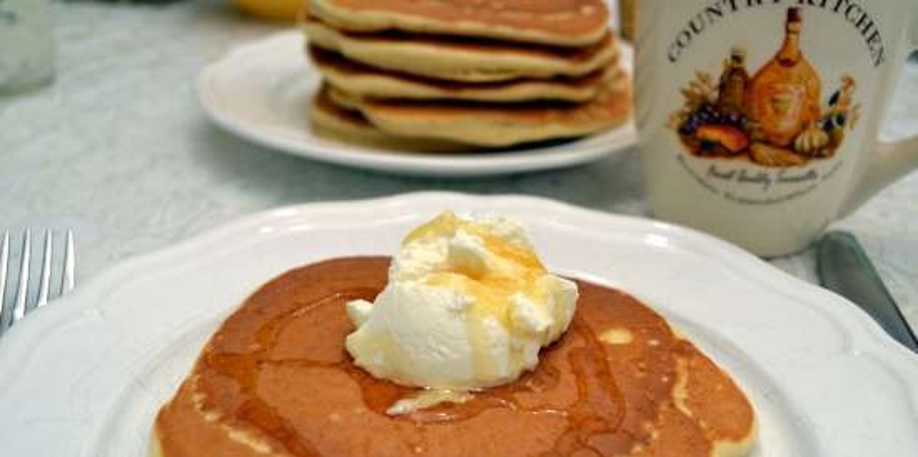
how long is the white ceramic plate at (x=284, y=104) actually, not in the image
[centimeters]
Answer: Around 18.3 centimeters long.
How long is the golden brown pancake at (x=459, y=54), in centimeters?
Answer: That's around 11.6 centimeters.
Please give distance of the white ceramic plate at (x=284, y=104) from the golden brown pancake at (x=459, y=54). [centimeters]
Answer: I'd say 10.8 centimeters.
